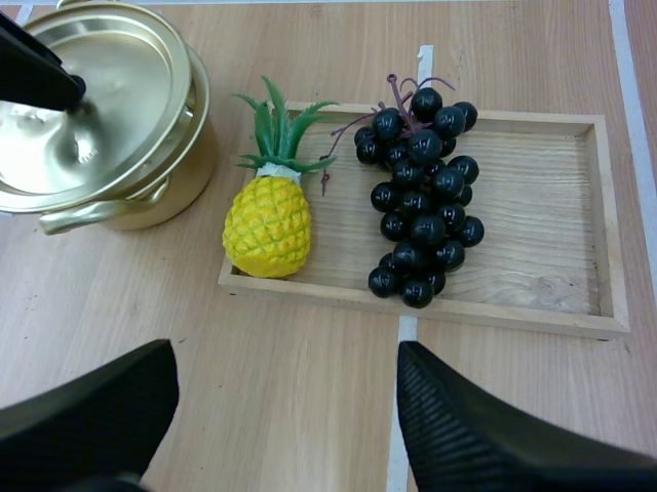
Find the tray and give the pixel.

(539, 272)

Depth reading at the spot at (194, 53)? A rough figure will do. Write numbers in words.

Twenty-nine centimetres

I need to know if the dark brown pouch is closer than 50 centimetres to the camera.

Dark brown pouch not found

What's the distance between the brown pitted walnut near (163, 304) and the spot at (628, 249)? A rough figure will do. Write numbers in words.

Not in the image

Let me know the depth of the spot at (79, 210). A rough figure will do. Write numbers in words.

Twenty-three centimetres

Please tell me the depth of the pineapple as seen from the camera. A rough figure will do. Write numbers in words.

Twenty-four centimetres

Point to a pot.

(154, 195)

